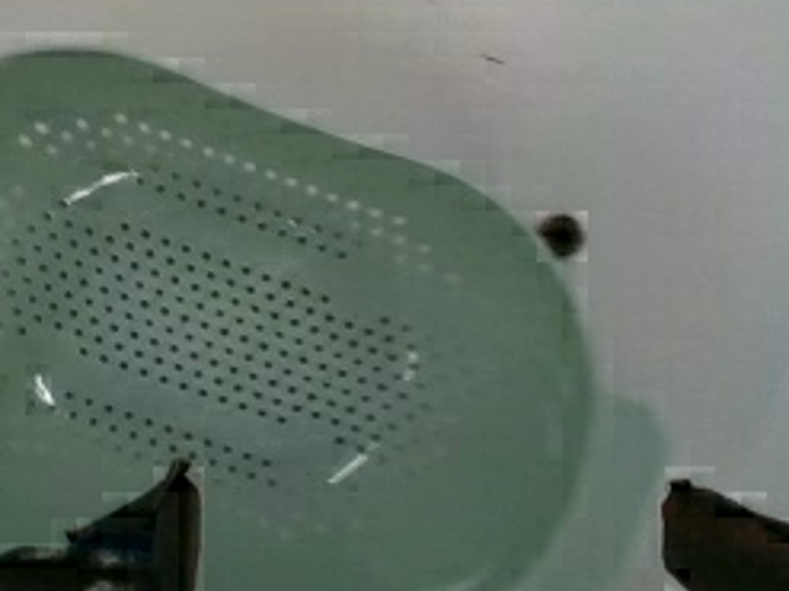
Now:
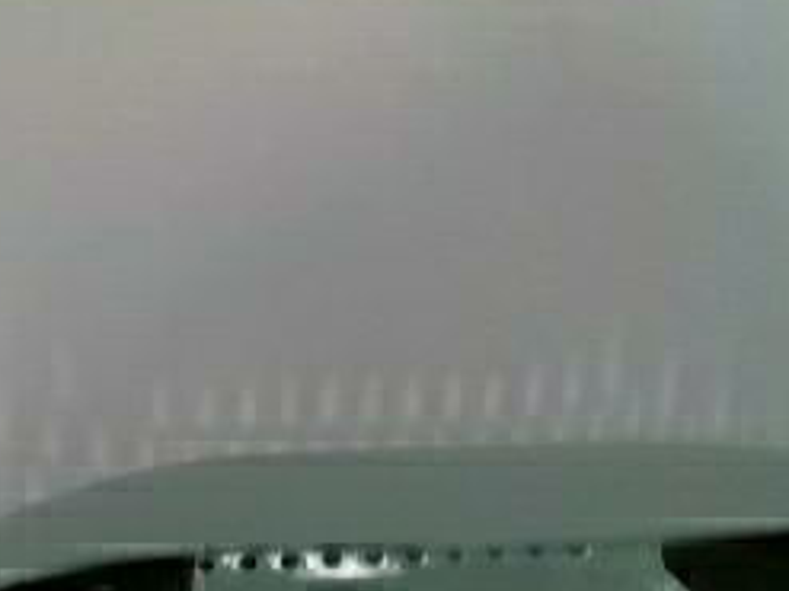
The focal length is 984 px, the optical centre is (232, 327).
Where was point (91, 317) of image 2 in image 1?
out of view
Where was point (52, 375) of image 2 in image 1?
out of view
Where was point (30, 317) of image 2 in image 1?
out of view
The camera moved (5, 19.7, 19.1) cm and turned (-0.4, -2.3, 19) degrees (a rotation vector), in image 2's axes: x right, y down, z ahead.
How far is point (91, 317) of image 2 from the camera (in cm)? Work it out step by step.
Match in image 1: out of view, so can't triangulate
Depth ≈ 20.6 cm
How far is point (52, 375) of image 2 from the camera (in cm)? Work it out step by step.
Match in image 1: out of view, so can't triangulate
Depth ≈ 20.6 cm
